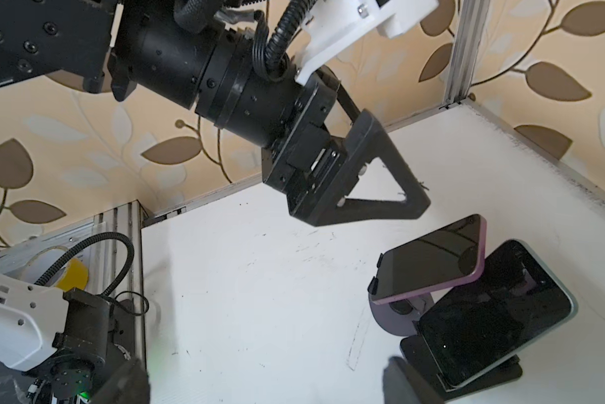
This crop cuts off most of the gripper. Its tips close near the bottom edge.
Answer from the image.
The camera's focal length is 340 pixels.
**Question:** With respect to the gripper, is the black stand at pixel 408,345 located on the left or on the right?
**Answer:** Right!

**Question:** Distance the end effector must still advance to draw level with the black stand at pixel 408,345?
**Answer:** Approx. 22.5 cm.

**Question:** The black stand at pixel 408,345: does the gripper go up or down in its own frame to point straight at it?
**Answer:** Down.

